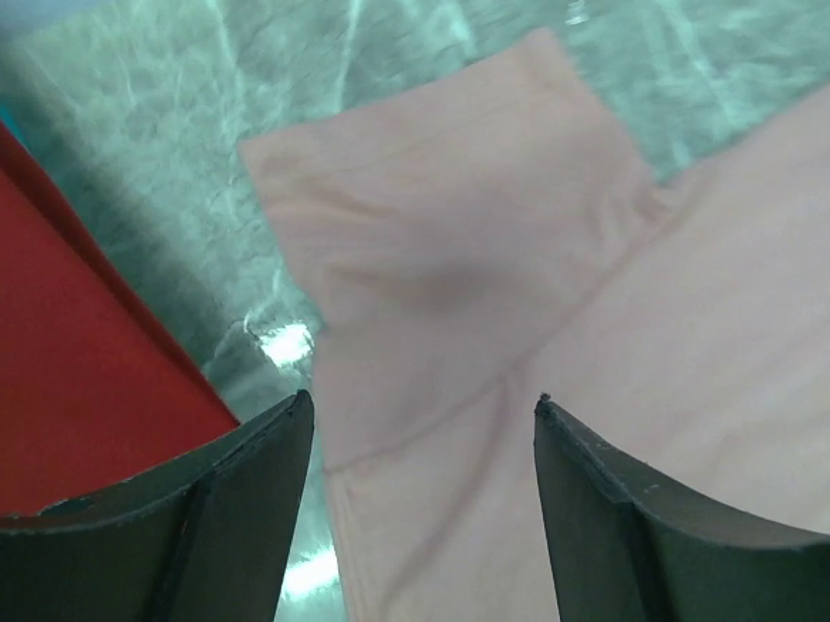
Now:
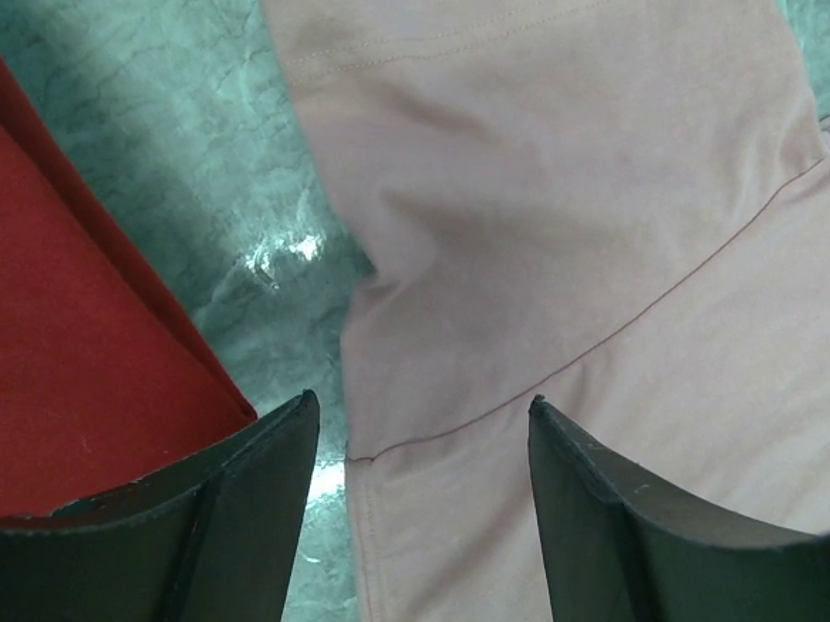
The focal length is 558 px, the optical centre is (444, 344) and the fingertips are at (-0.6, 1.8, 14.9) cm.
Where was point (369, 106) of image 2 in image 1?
[316, 206]
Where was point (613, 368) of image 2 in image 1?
[527, 383]
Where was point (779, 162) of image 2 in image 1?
[632, 215]
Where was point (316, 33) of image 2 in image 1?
[275, 162]
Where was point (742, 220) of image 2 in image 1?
[611, 260]
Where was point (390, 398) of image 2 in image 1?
[353, 419]
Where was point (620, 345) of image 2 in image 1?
[531, 365]
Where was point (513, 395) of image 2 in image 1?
[450, 412]
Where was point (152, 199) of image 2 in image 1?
[169, 286]
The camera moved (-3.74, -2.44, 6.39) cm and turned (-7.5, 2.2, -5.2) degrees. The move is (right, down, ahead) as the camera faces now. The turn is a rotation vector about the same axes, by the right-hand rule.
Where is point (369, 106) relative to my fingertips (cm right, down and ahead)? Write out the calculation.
Match in image 1: (316, 206)
Lens distortion: small
Corrected for the turn = (316, 206) rotated by (7.5, -2.2, 5.2) degrees = (304, 111)
Disparity in x = 304 − 369 = -65 px
Pixels from centre = 304 − 444 = -140 px
Depth = (focal length × move right − pixels from centre × move ahead) ÷ disparity = (558 × (-3.74) − (-140) × 6.39) ÷ (-65) = (-2086.92 − (-894.6)) ÷ (-65) = -1192.32 ÷ (-65) = 18.3 cm
Right of the camera = (x − centre x) × depth ÷ focal length = (369 − 444) × 18.3 ÷ 558 = -2.5 cm
Down from the camera = (y − centre y) × depth ÷ focal length = (106 − 344) × 18.3 ÷ 558 = -7.8 cm
Offset = (right, down, depth) − fingertips = (-2.5, -7.8, 18.3) − (-0.6, 1.8, 14.9) = (-1.9, -9.6, 3.4) cm
If I closed now, would that point be between the fingertips? no
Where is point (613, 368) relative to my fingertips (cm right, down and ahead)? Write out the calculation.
Match in image 1: (527, 383)
Lens distortion: small
Corrected for the turn = (527, 383) rotated by (7.5, -2.2, 5.2) degrees = (505, 316)
Disparity in x = 505 − 613 = -108 px
Pixels from centre = 505 − 444 = 61 px
Depth = (focal length × move right − pixels from centre × move ahead) ÷ disparity = (558 × (-3.74) − 61 × 6.39) ÷ (-108) = (-2086.92 − 389.79) ÷ (-108) = -2476.71 ÷ (-108) = 22.9 cm
Right of the camera = (x − centre x) × depth ÷ focal length = (613 − 444) × 22.9 ÷ 558 = 6.9 cm
Down from the camera = (y − centre y) × depth ÷ focal length = (368 − 344) × 22.9 ÷ 558 = 1.0 cm
Offset = (right, down, depth) − fingertips = (6.9, 1.0, 22.9) − (-0.6, 1.8, 14.9) = (7.5, -0.8, 8.0) cm
If I closed now, would that point be between the fingertips? no
